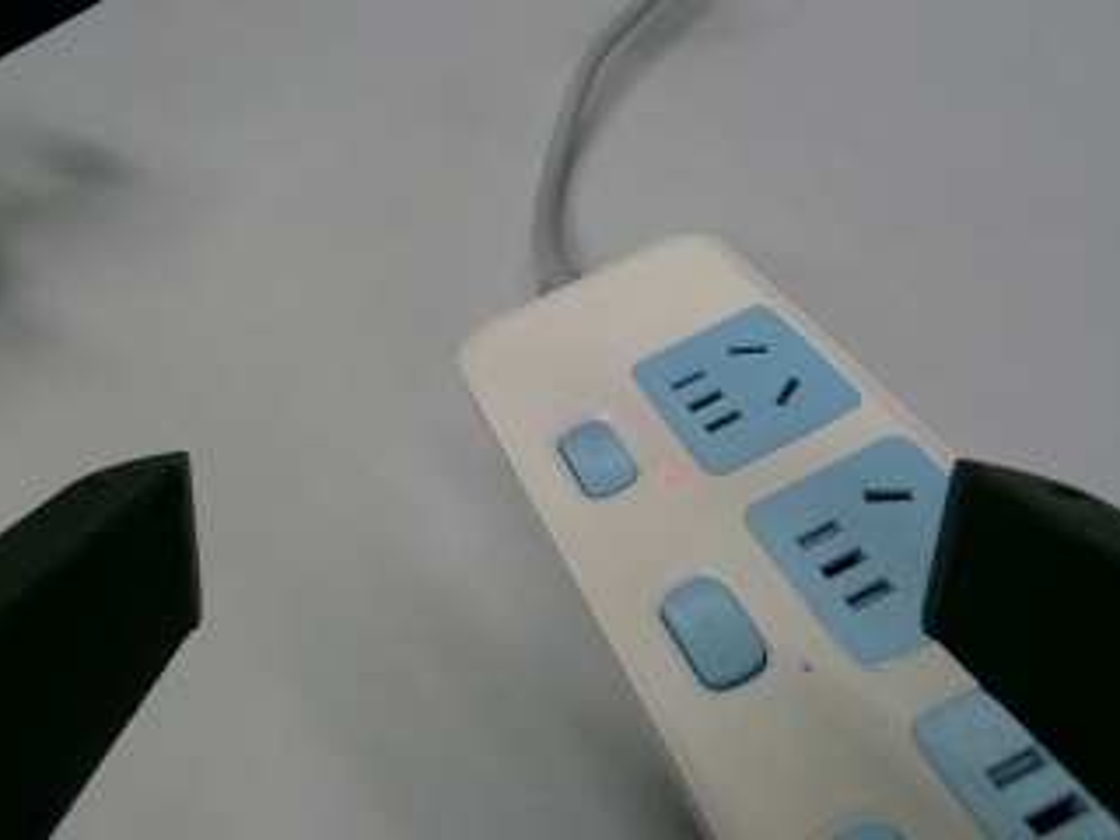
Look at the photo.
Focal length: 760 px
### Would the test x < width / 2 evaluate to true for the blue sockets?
no

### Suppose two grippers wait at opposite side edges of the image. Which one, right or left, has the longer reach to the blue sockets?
left

